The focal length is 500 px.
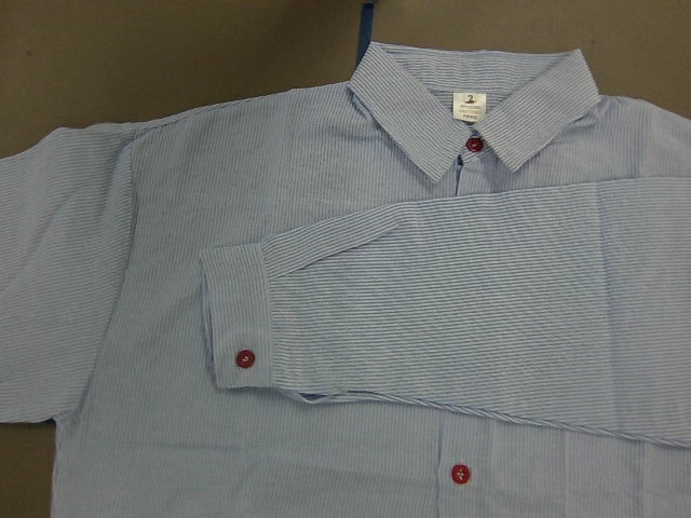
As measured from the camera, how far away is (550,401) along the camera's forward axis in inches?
13.68

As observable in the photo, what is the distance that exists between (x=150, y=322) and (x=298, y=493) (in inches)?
6.30

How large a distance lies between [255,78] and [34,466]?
0.330 meters

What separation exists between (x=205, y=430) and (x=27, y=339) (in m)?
0.149

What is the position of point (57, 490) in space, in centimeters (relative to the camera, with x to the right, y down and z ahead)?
(-19.9, 16.1, 34.2)

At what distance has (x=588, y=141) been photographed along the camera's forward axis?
0.386 m

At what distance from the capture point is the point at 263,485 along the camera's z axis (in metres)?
0.340

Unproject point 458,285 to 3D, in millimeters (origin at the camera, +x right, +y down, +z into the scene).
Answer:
(81, 20, 365)

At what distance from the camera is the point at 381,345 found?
1.172 ft

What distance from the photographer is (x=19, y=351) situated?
0.363 m

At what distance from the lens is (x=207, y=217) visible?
15.01 inches

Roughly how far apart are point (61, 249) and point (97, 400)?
11.7 centimetres

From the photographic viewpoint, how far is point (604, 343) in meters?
0.355

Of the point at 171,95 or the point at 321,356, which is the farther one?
the point at 171,95

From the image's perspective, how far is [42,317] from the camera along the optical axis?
36.8 cm

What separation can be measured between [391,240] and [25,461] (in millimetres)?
303

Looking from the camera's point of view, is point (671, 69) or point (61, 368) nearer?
point (61, 368)

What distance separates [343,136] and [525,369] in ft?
0.722

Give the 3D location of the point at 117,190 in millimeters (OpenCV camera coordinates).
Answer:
(-178, -52, 387)

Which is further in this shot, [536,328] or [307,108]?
[307,108]

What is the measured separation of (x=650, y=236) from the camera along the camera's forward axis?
0.368 metres
